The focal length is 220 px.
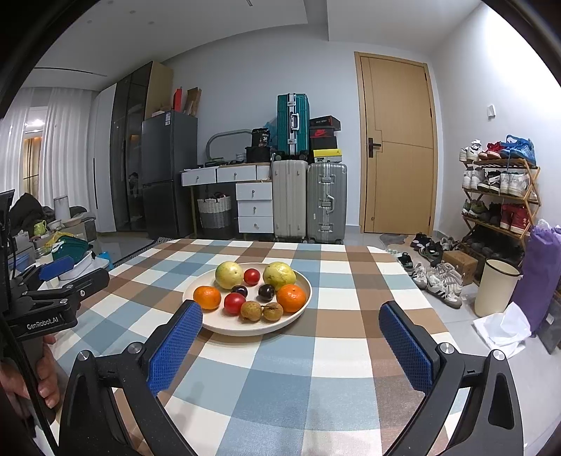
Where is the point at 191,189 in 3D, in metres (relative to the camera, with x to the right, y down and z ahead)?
(-0.962, -0.528, 1.908)

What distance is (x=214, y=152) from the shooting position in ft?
6.728

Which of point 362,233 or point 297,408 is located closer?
point 297,408

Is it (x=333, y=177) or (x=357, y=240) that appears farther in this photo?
(x=357, y=240)

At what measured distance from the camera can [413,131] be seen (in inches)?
70.67

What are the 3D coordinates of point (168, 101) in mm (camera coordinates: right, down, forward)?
(-1420, -1644, 1807)

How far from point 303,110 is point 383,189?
113.5 centimetres

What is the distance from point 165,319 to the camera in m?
0.236

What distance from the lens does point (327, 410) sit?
130 mm

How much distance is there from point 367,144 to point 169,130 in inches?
76.59

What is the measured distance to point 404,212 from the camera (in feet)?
6.897

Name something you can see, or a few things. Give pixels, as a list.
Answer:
- shoe rack [498,196]
- cream plate [217,324]
- bin [496,288]

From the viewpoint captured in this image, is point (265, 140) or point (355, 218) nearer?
point (265, 140)

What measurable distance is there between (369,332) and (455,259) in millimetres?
1311

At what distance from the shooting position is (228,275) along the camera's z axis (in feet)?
0.991

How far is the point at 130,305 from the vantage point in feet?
0.824

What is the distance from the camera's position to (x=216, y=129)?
6.566ft

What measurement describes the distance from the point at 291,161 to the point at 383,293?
157.2 centimetres
